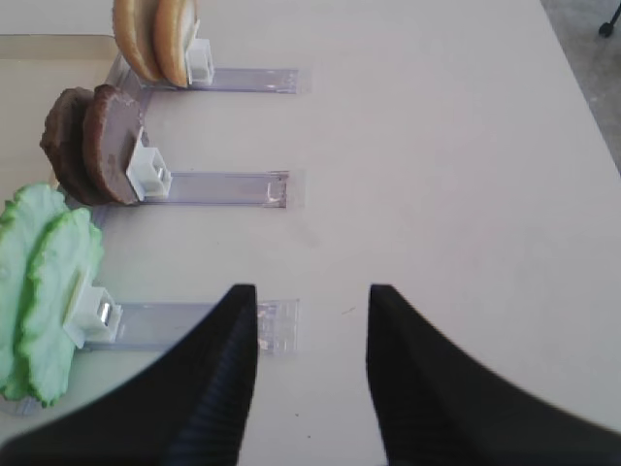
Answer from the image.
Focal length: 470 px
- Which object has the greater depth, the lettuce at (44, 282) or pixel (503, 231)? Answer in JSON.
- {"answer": "pixel (503, 231)"}
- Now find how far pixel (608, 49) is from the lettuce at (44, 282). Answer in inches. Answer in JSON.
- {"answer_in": 83.7}
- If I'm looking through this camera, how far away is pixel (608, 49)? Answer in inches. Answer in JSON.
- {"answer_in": 71.4}
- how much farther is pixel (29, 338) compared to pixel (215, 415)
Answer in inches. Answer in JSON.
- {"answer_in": 5.9}
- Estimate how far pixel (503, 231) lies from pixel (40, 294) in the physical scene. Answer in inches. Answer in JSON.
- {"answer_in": 12.0}
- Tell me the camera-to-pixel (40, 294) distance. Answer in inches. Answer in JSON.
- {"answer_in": 8.9}
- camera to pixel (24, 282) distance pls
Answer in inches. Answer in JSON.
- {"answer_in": 8.8}
